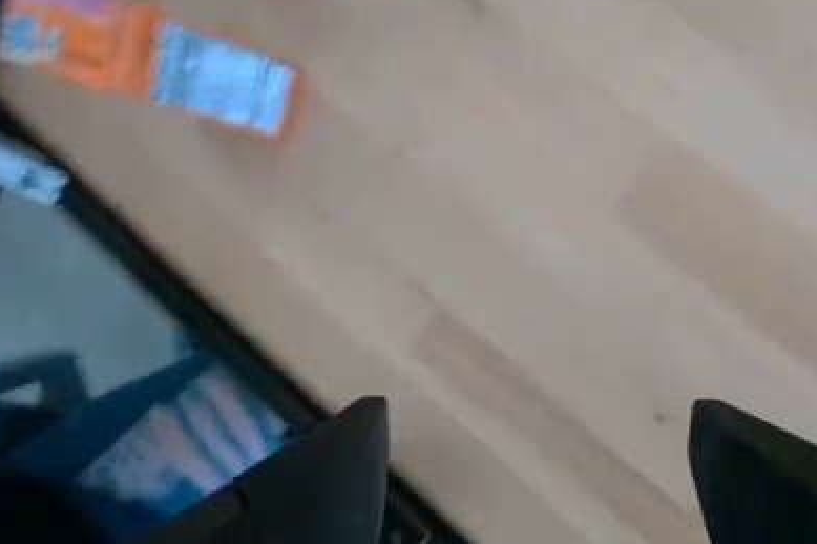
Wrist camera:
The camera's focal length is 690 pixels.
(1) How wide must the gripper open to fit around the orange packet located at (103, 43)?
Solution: About 0.039 metres
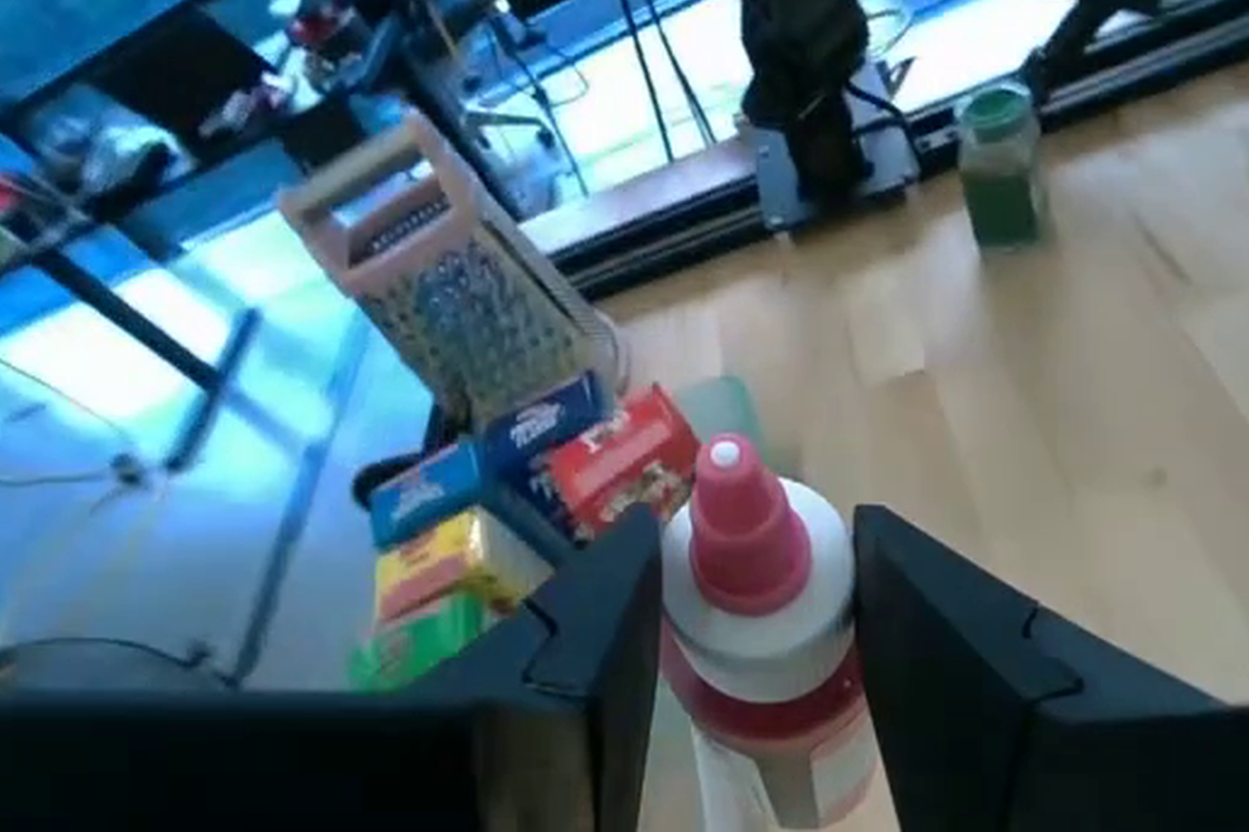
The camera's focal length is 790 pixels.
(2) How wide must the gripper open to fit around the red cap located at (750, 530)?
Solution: About 0.014 metres
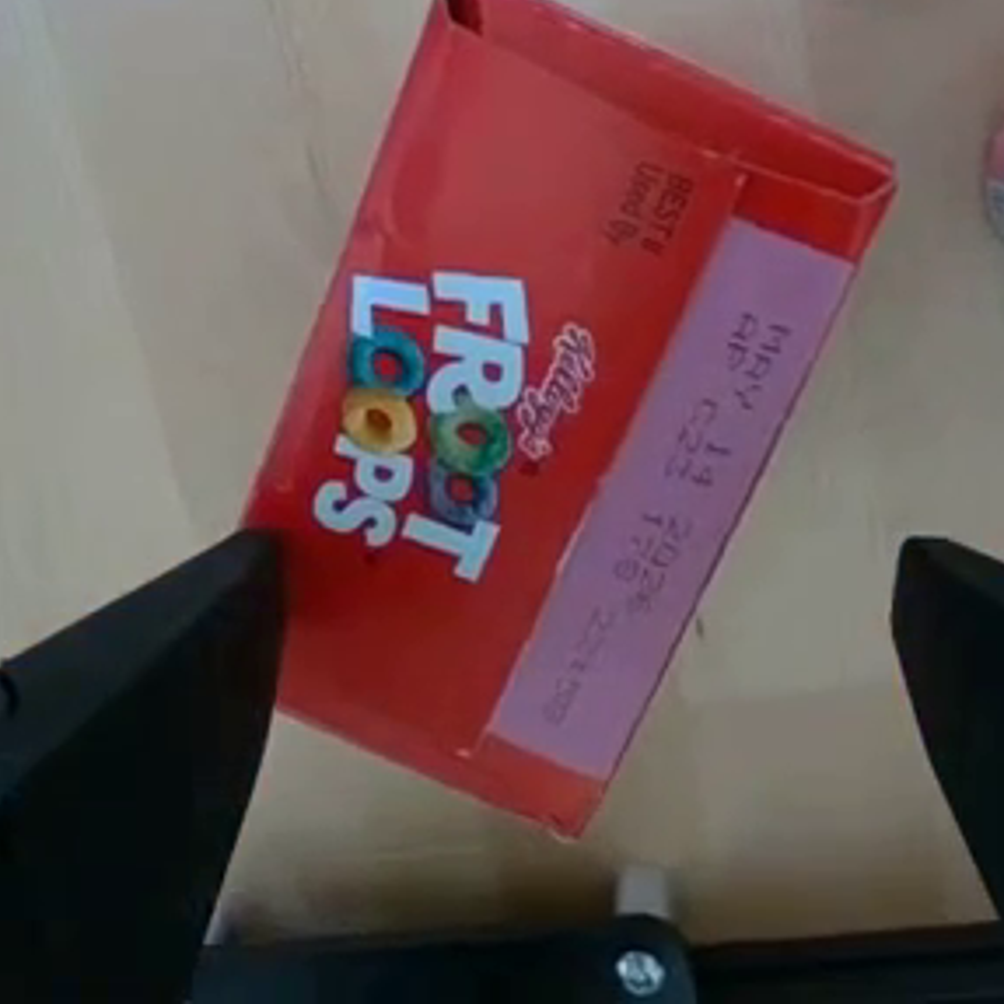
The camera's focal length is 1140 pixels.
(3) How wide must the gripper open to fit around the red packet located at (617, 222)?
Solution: About 0.041 metres
